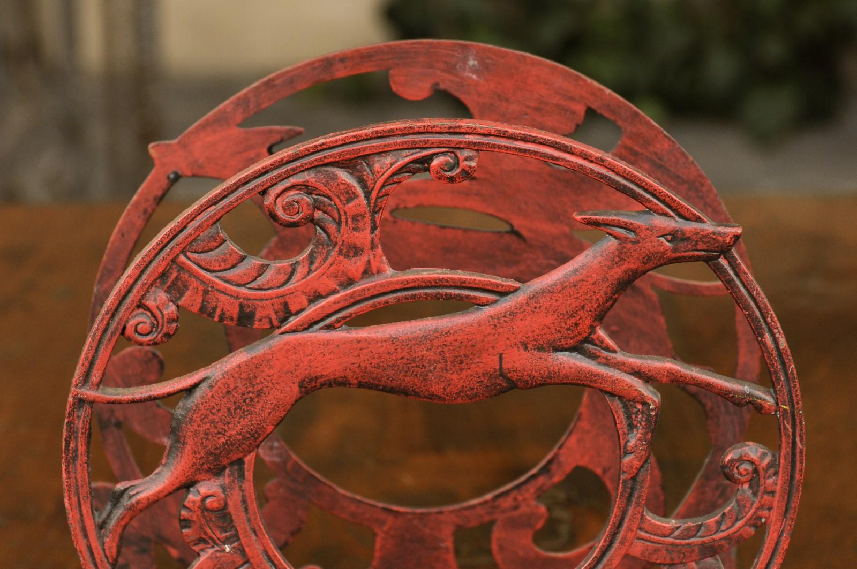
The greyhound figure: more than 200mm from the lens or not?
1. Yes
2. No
1
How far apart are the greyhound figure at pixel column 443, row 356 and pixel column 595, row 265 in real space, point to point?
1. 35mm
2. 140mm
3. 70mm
1
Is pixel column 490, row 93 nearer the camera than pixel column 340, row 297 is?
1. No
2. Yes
1
